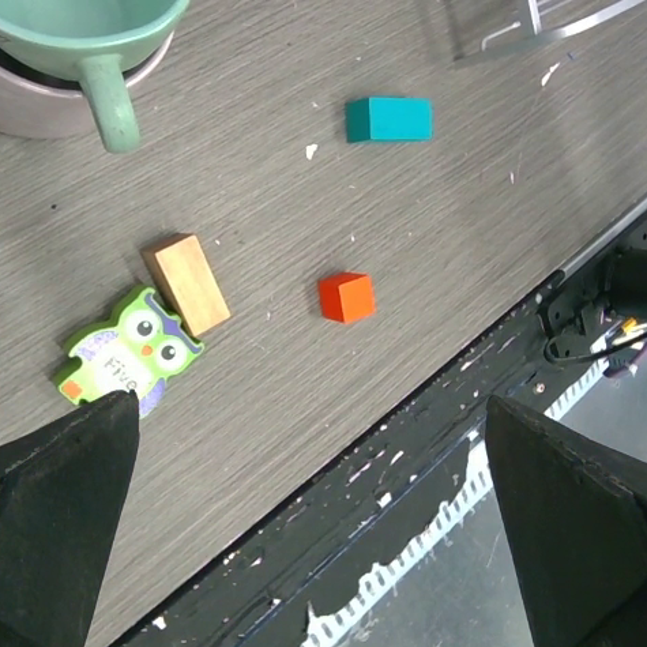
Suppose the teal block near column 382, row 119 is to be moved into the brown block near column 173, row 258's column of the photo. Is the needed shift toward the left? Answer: yes
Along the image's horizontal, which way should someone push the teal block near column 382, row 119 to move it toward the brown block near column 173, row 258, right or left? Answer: left
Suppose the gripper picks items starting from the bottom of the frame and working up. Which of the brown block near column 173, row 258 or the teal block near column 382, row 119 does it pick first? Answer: the brown block
